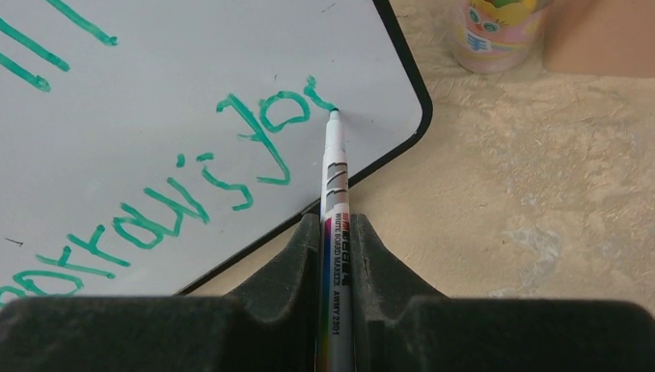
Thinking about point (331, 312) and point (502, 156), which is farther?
point (502, 156)

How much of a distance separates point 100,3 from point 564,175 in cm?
23.5

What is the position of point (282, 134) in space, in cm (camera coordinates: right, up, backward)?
(-2.0, 2.3, -18.8)

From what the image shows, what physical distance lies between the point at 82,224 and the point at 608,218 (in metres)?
0.27

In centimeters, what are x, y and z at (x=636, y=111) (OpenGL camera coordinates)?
(17.5, 4.2, -22.9)

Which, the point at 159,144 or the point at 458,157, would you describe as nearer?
the point at 159,144

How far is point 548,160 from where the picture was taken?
235mm

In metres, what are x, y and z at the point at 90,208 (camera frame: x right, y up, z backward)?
(-0.103, -0.010, -0.185)

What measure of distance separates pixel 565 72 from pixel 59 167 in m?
0.26

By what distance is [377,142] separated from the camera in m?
0.20

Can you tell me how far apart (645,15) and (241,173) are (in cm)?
18.8

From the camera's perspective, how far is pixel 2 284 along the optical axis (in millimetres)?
197

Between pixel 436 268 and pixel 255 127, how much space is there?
0.13 m

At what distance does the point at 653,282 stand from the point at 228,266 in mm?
231

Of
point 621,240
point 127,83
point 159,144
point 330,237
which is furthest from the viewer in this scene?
point 621,240

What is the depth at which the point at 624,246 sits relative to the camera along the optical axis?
0.728 ft

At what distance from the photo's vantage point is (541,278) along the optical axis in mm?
228

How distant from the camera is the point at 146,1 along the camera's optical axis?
13.8 cm

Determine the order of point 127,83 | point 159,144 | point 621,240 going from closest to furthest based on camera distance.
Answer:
1. point 127,83
2. point 159,144
3. point 621,240

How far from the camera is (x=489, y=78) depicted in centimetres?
24.6

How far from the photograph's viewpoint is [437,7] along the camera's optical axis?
0.26 meters

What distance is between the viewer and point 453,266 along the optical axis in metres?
0.24

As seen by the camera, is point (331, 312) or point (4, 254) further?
point (4, 254)
